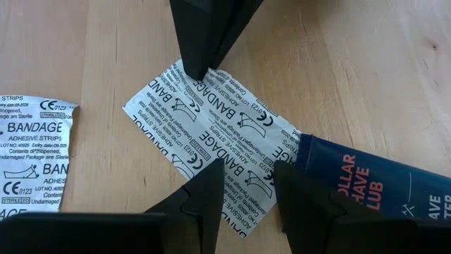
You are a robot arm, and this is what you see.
Q: If this image were shown on a transparent display and viewed from its back, is the dark blue tube at (366,184) to the left or right of the white bandage packet at (211,121)?
A: Left.
Q: Looking at this photo, which side of the white bandage packet at (211,121) holds the dark blue tube at (366,184), right or left?
A: Right.
